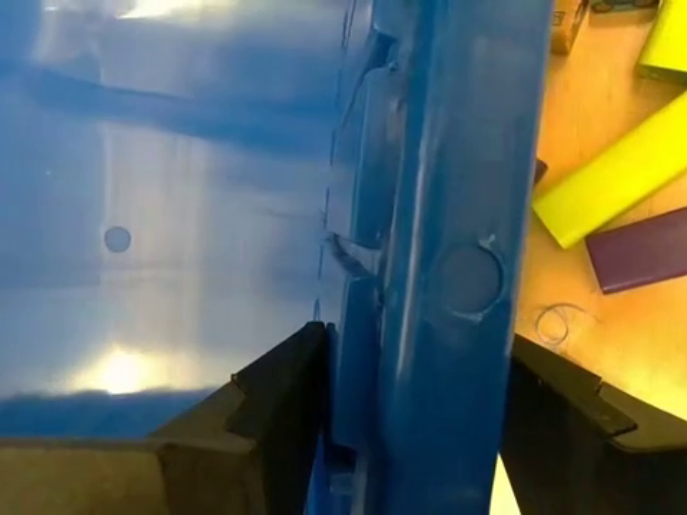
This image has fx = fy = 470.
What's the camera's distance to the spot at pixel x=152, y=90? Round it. 16 centimeters.
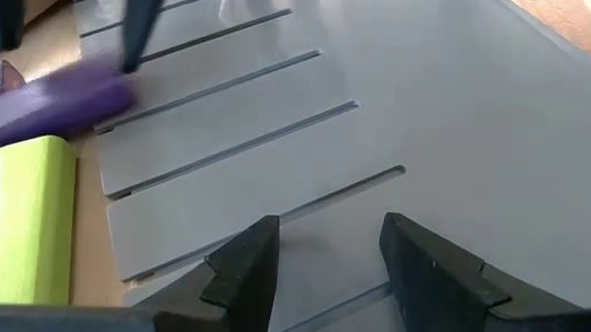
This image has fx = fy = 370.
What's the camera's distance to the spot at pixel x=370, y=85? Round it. 14 centimeters.
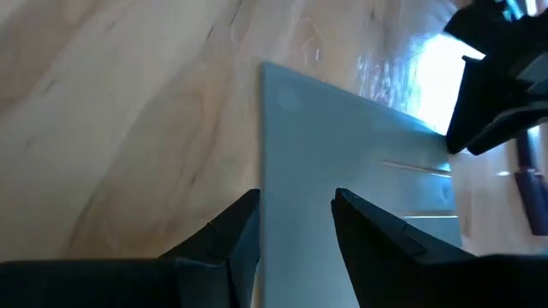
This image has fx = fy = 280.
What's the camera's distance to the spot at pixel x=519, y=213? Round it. 32 centimeters.
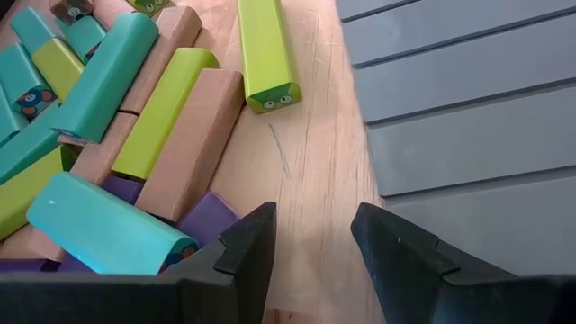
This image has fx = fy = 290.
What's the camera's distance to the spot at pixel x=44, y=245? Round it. 14 centimeters.
